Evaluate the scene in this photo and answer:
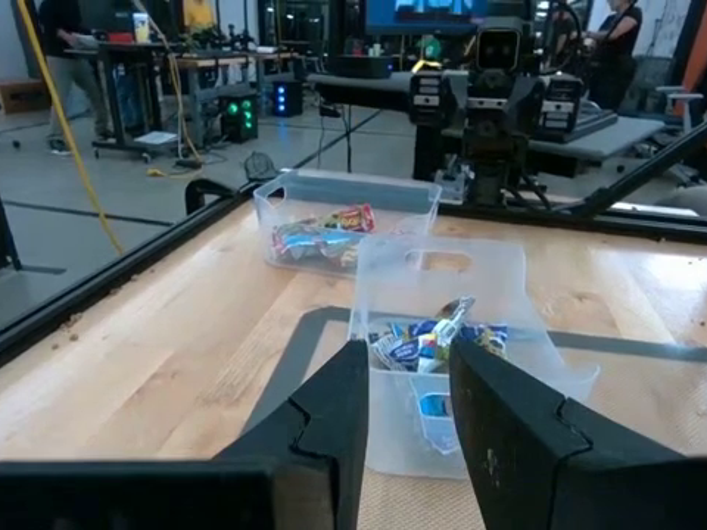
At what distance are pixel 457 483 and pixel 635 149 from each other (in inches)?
44.49

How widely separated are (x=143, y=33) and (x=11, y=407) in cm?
436.5

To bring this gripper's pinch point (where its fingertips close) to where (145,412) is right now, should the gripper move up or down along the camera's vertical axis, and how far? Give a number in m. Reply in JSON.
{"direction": "down", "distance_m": 0.082}

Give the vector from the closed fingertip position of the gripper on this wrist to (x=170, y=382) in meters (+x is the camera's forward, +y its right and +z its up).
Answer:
(0.251, -0.150, -0.068)

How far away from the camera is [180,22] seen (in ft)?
13.64

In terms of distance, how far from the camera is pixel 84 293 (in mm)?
451

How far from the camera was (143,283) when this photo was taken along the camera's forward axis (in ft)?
1.64

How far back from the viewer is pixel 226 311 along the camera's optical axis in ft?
1.50

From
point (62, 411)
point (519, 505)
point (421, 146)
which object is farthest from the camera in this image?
point (421, 146)

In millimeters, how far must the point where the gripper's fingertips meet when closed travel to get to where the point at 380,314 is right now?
345

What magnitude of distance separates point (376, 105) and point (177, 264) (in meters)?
0.88

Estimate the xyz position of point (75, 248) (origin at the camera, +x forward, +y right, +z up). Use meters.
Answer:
(2.687, -1.557, 0.094)

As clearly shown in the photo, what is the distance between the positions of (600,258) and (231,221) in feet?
1.64

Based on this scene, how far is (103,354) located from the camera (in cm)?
38.6

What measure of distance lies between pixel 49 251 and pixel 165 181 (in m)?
1.42

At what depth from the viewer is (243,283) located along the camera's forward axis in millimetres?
510

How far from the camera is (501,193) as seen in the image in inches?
28.34

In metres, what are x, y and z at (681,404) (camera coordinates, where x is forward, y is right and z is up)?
(0.356, 0.251, -0.107)

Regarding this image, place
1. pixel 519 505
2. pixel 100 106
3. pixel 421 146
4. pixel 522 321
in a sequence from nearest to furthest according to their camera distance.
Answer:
pixel 519 505 → pixel 522 321 → pixel 421 146 → pixel 100 106

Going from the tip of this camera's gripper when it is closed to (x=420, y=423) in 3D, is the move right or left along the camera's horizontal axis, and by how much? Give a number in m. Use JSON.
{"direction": "right", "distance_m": 0.028}

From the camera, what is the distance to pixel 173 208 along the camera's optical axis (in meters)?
3.35

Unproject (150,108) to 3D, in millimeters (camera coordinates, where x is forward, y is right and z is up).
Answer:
(4393, -1852, 1435)

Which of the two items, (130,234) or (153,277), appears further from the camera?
(130,234)

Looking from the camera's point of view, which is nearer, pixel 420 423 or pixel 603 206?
pixel 420 423

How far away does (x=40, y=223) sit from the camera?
2990mm

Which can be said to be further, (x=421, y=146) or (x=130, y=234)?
(x=130, y=234)

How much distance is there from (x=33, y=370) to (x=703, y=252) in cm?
78.3
